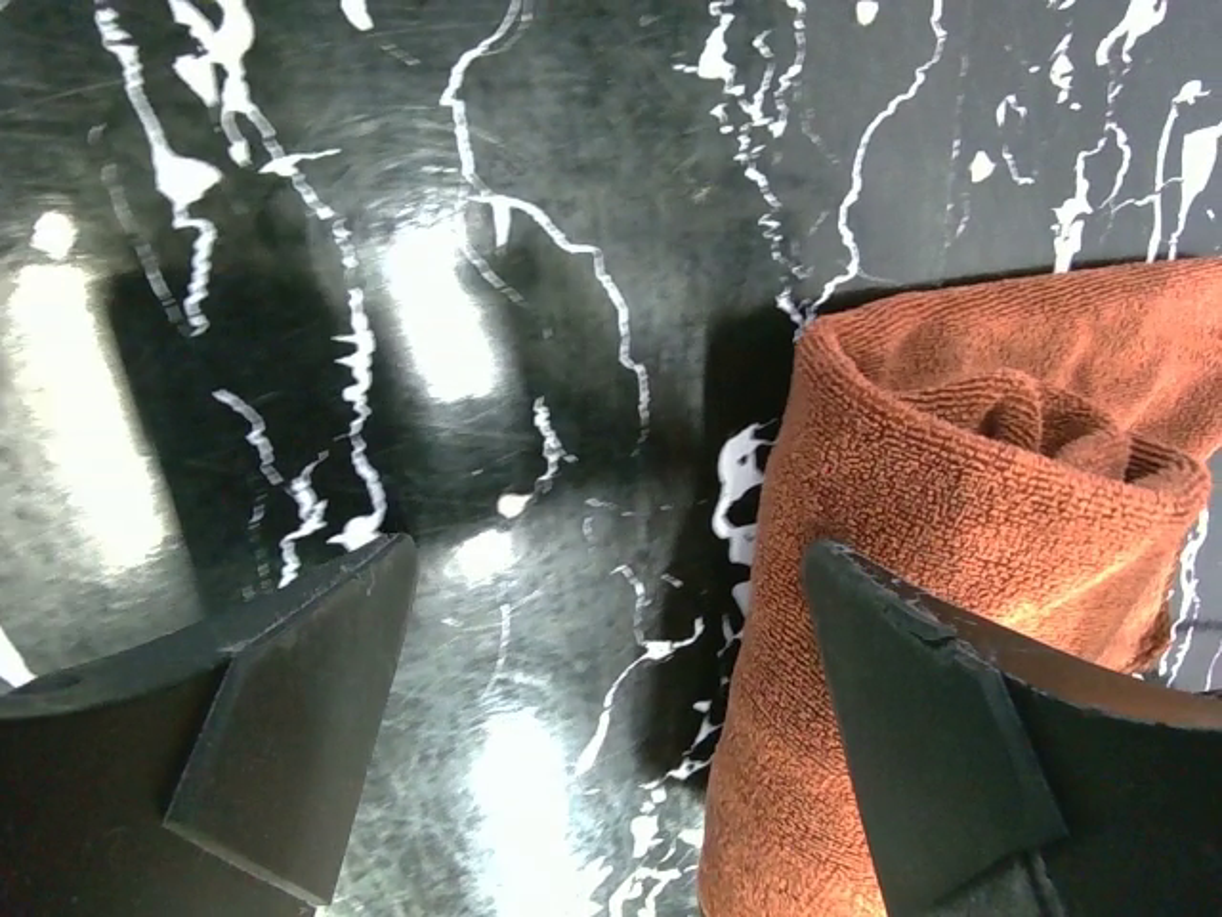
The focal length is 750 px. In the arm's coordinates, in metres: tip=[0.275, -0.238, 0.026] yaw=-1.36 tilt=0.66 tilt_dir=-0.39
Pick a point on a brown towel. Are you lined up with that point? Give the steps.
Brown towel: at (1028, 530)
Going straight down, the gripper lands at: (570, 525)
Offset right in the picture: about 0.059 m
Offset up in the picture: about 0.017 m
Picture right, in the arm's axes = (cos(yaw), sin(yaw)) = (cos(-1.36), sin(-1.36)) = (0.209, -0.978)
Picture up, in the arm's axes = (-sin(yaw), cos(yaw)) = (0.978, 0.209)
Move = offset right * picture right + offset up * picture up = 0.059 * (0.209, -0.978) + 0.017 * (0.978, 0.209) = (0.029, -0.054) m
New position = tip + move = (0.275, -0.238) + (0.029, -0.054) = (0.304, -0.292) m
Length of the move = sqrt(0.029^2 + (-0.054)^2) = 0.061 m
Lined up (within 0.02 m)? 0.061 >= 0.02, so no
